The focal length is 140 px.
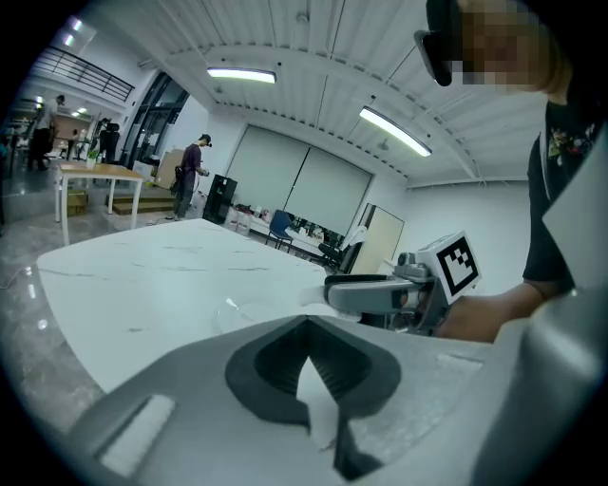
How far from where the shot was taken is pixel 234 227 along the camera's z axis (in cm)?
299.9

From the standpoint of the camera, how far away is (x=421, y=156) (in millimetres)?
2071

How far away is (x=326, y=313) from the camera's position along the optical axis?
1.235 feet

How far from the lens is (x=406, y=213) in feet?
10.34

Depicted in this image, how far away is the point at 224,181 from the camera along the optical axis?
2.73 meters

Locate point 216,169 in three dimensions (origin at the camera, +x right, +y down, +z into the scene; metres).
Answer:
(-2.335, -1.915, 3.138)

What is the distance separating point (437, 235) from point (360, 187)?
2.17 metres

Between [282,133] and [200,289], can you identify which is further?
[282,133]

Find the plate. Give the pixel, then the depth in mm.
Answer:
(242, 311), 268 mm

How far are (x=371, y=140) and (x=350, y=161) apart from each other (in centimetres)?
78.7

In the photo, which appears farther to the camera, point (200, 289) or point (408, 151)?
point (408, 151)

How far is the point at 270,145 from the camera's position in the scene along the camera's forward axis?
3234 mm

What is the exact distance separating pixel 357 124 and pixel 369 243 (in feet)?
8.19

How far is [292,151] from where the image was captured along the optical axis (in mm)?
3282

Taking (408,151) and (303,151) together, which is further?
(303,151)

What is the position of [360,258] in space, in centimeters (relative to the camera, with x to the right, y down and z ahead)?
(124.3, 36.4, 313.4)

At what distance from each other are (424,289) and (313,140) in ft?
12.55

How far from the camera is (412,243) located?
268.5cm
